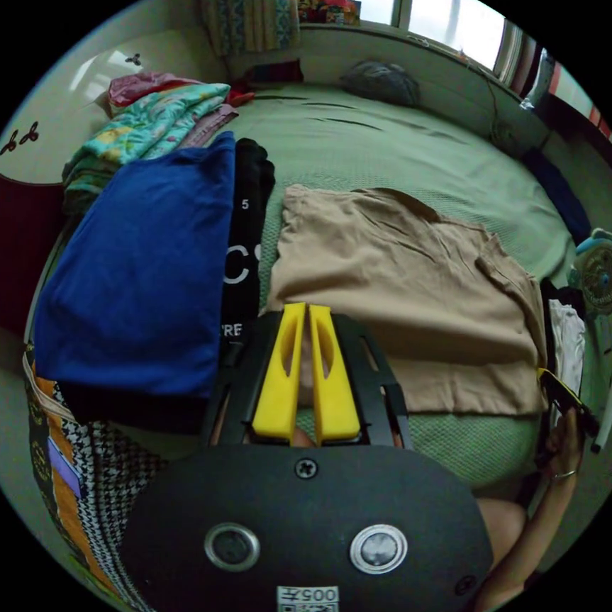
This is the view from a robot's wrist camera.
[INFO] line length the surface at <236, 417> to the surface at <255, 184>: 0.213 m
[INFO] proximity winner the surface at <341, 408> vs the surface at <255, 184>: The surface at <341, 408>
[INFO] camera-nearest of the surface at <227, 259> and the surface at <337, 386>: The surface at <337, 386>
